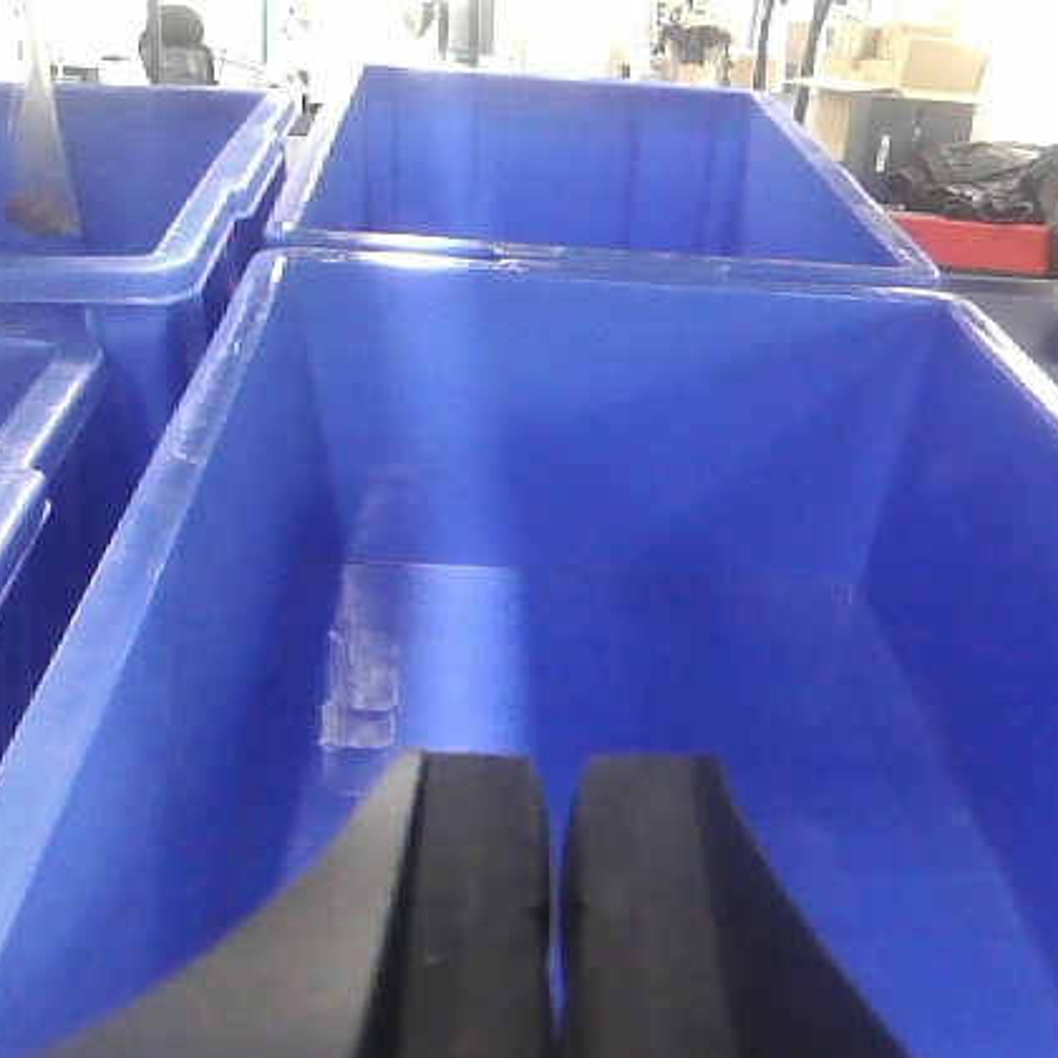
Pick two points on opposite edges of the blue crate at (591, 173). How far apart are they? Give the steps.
True size ≈ 35.0 cm
Edges: (300, 154), (863, 191)
Size in the image = sqrt((863 - 300)^2 + (191 - 154)^2) = 564 px
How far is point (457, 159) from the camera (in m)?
1.05
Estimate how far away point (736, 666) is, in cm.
61.3
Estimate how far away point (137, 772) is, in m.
0.33
